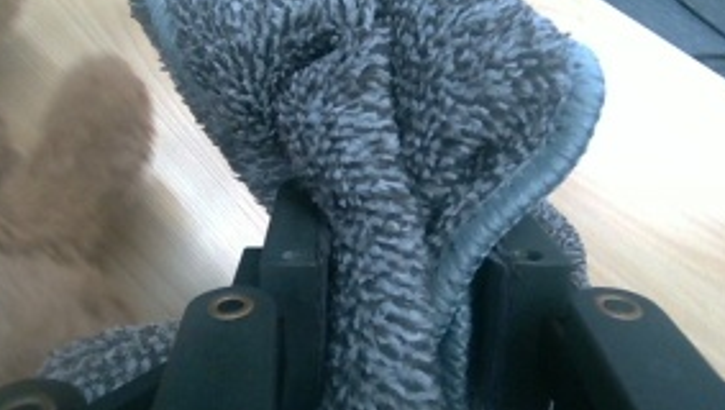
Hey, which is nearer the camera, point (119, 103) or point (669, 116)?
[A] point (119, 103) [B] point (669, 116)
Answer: A
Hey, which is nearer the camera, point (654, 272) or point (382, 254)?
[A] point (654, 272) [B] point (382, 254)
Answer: B
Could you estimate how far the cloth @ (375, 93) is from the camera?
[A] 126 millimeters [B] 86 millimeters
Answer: B
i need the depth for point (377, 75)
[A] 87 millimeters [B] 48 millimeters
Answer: A
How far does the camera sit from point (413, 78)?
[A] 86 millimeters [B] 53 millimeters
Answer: A
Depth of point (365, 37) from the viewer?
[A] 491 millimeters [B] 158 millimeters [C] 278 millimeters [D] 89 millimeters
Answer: D
